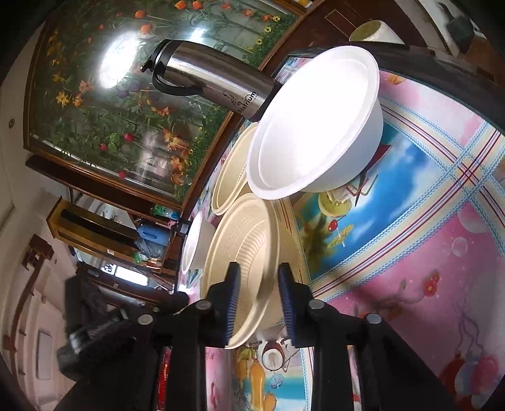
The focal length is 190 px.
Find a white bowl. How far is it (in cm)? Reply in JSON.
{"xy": [200, 234], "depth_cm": 32.3}
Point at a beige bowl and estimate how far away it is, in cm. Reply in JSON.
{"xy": [249, 236], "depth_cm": 21.1}
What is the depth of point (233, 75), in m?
0.324
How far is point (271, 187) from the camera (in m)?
0.149
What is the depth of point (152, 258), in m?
1.924
